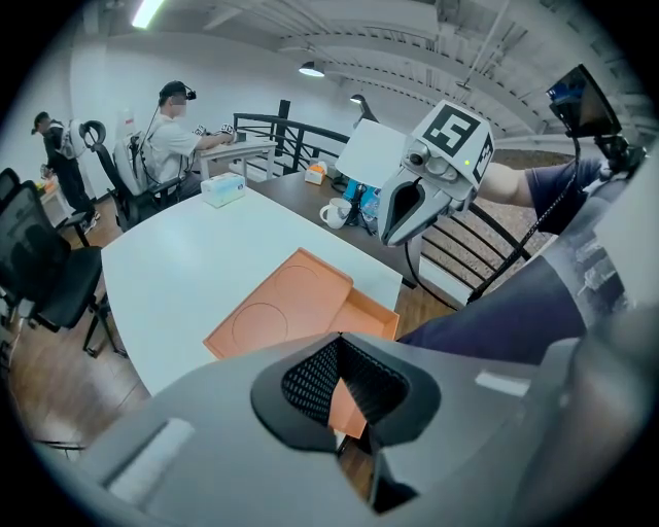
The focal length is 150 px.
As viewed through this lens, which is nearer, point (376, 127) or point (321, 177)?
point (376, 127)

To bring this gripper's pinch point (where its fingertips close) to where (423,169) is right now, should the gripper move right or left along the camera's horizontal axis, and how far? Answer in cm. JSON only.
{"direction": "right", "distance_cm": 10.7}

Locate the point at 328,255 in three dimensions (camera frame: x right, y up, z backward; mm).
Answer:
(-7, 16, -449)

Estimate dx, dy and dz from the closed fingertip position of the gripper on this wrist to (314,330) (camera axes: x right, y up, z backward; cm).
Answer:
(-3.5, -5.9, -12.8)

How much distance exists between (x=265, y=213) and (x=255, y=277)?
0.265m

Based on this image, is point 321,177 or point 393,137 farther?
point 321,177

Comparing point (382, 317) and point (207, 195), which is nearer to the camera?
point (382, 317)

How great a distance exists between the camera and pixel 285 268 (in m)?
0.294

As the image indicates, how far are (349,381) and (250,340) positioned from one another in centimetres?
16.8

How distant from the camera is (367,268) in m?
0.456

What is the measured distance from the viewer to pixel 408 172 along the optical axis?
0.181 metres

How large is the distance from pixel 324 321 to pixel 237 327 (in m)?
0.139

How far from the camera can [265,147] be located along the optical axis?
124.3 centimetres

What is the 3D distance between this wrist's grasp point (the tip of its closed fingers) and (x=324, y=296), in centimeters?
17.4

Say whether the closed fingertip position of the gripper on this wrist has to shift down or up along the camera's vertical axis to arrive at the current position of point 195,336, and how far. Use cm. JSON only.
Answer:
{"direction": "down", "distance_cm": 8.7}

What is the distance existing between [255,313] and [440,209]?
0.970 feet

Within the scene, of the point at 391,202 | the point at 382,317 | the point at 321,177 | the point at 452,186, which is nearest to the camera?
the point at 452,186

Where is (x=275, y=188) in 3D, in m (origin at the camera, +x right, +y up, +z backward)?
(-0.255, 0.331, -0.650)

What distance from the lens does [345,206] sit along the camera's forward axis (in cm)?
50.4

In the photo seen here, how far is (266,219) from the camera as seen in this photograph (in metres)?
0.485

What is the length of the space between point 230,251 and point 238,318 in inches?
8.95

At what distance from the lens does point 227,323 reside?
7.84 inches

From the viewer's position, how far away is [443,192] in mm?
153

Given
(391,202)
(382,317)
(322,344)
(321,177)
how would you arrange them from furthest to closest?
(321,177) > (382,317) > (391,202) > (322,344)

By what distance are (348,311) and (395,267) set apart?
26.7 centimetres

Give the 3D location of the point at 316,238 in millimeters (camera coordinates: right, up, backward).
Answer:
(-47, 73, -486)

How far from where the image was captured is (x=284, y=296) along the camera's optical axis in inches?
10.16
